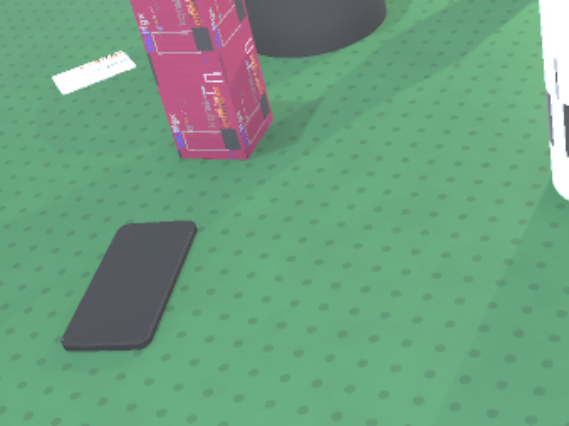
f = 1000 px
Input: Compared to the spot at [74, 371], how much farther from the lens is the spot at [527, 103]?
Options: 7.8 cm | 16.1 cm
Output: 16.1 cm
Input: Compute the depth of the spot at [101, 67] in camera coordinates.
Options: 29.1 cm | 57.1 cm | 111.8 cm | 14.9 cm
Output: 111.8 cm
Input: Looking at this photo, is the spot at [296, 44] farther from the camera than the spot at [114, 344]?
Options: No | Yes
Output: Yes
Input: Tell me how far into the scene the card at pixel [93, 72] sits, measured from the camera.
Options: 180.3 cm | 42.3 cm | 111.2 cm | 68.5 cm
Output: 111.2 cm
Input: Estimate the distance from the camera to the spot at [230, 101].
Options: 58.4 cm | 186.7 cm | 86.1 cm | 126.8 cm
Output: 86.1 cm
Input: How far back from the lens is the spot at [98, 249]?
Options: 177.6 cm | 83.2 cm
Output: 83.2 cm
